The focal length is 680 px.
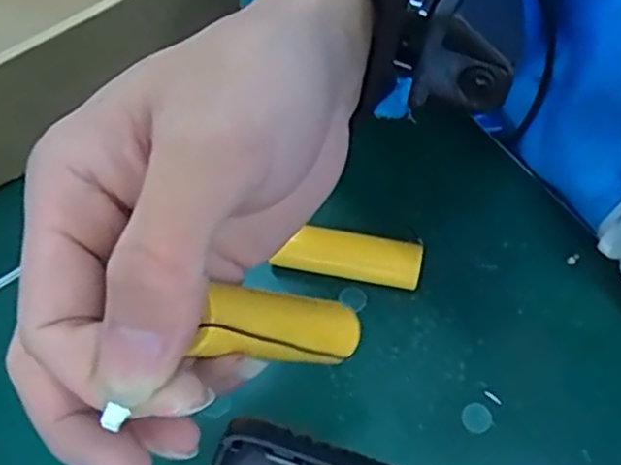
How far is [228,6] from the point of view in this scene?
344 mm

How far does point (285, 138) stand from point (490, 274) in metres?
0.201

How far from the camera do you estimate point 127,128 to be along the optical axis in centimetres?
15.6

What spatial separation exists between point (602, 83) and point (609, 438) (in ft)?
0.498

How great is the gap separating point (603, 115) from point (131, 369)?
220 millimetres

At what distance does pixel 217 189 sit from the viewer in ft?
0.473

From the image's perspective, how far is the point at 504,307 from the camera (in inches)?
12.63

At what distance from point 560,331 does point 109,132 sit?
239mm

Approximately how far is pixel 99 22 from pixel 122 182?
0.593 ft

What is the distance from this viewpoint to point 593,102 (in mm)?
280

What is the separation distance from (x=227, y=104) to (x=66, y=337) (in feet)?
0.209

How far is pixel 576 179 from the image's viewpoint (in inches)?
12.16

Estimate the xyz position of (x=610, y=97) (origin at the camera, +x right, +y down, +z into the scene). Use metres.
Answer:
(0.118, -0.052, 0.271)

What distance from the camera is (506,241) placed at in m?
0.334

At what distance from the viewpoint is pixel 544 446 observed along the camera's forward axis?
0.295 meters

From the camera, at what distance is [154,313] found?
0.460 ft

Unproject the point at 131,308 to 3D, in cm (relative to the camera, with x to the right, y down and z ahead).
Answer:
(-3.7, 1.6, 14.2)

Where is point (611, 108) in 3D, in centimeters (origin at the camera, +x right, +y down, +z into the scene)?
(11.9, -4.8, 27.2)
